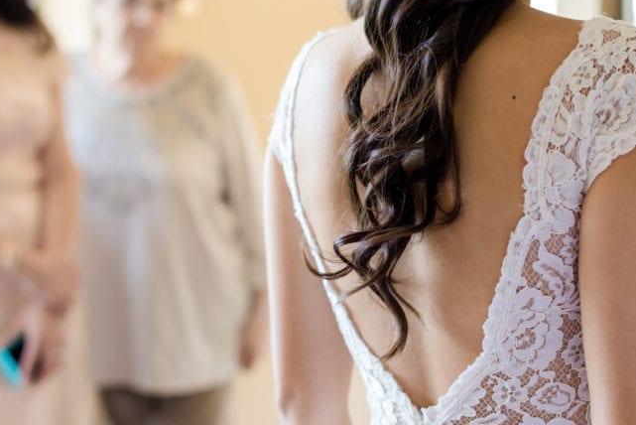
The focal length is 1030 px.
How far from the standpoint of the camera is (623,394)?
0.75m

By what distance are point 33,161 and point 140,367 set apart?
20.6 inches

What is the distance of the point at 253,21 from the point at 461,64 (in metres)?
1.77

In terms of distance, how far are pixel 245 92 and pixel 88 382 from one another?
0.78 metres

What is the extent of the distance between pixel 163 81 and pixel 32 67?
0.96 feet

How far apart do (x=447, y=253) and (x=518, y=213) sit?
73mm

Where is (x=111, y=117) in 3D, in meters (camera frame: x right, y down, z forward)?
(-0.45, -0.21, 2.27)

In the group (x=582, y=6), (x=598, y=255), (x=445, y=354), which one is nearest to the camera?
(x=598, y=255)

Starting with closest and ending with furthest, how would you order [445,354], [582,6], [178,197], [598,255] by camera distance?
[598,255]
[445,354]
[582,6]
[178,197]

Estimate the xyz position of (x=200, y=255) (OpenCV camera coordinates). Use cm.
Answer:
(-26, 10, 229)

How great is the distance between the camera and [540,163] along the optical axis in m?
0.75

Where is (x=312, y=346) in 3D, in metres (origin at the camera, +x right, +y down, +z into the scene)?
(-0.01, 0.14, 1.05)

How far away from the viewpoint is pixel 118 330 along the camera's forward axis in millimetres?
2350

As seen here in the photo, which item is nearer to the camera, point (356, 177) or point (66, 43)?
point (356, 177)

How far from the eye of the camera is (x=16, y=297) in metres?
2.06

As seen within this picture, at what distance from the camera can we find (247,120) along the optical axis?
232 cm

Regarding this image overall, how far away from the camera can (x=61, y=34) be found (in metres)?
2.62

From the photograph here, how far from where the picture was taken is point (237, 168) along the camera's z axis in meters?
2.30

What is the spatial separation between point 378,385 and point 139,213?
1414 millimetres

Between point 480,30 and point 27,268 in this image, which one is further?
point 27,268

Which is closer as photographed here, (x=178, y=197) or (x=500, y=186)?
(x=500, y=186)

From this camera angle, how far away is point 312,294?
1024 mm

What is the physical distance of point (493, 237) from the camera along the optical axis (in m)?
0.79
